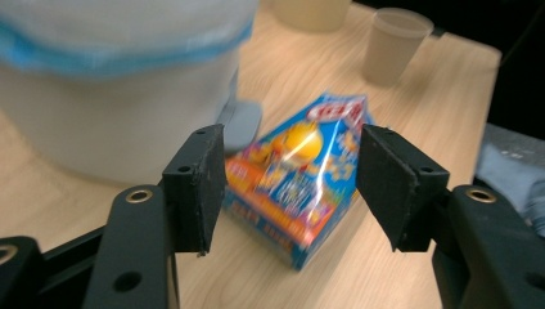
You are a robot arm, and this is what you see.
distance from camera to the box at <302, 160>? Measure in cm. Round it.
21
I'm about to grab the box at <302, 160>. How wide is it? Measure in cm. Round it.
9
